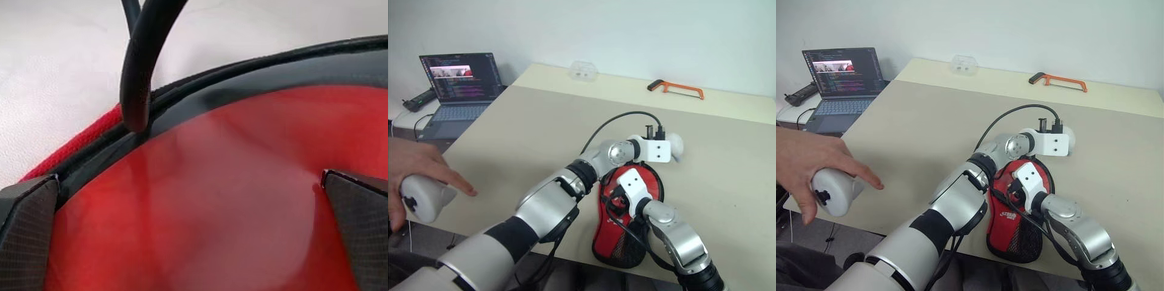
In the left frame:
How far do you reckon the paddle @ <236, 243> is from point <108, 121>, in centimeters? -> approx 4.5 centimeters
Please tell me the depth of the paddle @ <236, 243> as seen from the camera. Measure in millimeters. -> Around 97 millimeters.
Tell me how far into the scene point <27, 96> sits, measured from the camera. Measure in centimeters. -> Its depth is about 12.2 centimeters.
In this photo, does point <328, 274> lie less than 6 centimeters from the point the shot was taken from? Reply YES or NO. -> NO
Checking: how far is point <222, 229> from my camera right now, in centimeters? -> Close to 9.8 centimeters.
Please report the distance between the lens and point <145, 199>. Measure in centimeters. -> 9.8 centimeters, roughly.
